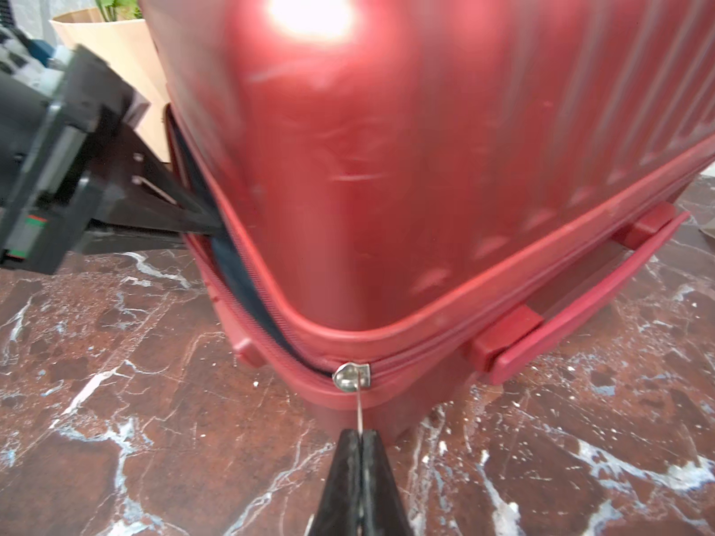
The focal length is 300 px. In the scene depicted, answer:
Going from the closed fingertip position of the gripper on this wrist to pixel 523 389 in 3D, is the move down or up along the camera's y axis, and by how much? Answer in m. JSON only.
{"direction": "down", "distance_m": 0.041}

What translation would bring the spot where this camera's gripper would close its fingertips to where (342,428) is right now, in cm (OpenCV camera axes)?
(-0.7, 1.3, 3.4)

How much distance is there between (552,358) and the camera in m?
0.26

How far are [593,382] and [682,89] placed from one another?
0.699 feet

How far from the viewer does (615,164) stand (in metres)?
0.12

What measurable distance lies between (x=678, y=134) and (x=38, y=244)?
0.32 meters

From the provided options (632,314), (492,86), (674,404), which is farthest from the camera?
(632,314)

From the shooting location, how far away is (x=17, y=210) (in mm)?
139

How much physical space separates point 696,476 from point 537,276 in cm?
21.7

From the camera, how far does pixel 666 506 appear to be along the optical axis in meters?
0.19

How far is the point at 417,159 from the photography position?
0.209 feet

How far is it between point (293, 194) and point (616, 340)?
1.085 feet

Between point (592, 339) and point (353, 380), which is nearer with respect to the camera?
point (353, 380)

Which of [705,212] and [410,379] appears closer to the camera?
[410,379]

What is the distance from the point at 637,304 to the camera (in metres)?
0.30

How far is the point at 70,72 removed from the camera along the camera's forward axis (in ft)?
0.45

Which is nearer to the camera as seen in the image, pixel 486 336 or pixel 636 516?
pixel 486 336

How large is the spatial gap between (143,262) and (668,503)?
50.6cm

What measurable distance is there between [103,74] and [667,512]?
407mm

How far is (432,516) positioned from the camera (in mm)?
192

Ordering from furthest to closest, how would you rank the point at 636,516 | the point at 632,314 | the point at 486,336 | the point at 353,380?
the point at 632,314
the point at 636,516
the point at 486,336
the point at 353,380

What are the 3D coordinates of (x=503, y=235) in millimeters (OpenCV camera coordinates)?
(46, -10, 95)

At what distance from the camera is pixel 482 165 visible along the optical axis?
73 millimetres

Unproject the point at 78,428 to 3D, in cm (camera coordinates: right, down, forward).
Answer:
(-21.8, 11.7, 23.5)

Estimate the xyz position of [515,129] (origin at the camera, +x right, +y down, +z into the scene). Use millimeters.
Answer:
(38, -31, 73)

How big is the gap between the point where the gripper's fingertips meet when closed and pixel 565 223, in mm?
110

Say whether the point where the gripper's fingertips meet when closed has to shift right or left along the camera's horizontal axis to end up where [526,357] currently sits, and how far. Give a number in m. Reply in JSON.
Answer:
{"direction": "right", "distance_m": 0.076}
